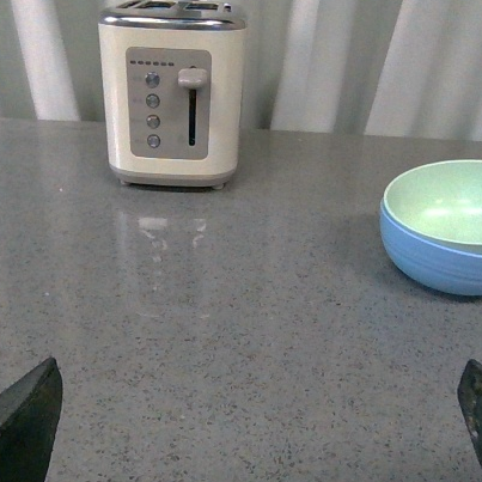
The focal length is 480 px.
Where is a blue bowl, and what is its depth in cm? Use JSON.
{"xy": [455, 272], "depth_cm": 34.9}
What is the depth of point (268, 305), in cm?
37.0
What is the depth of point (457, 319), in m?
0.362
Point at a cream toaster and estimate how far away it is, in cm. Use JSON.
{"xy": [170, 53], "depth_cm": 45.6}
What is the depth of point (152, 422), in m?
0.269
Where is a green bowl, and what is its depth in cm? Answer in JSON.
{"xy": [476, 206], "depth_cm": 43.0}
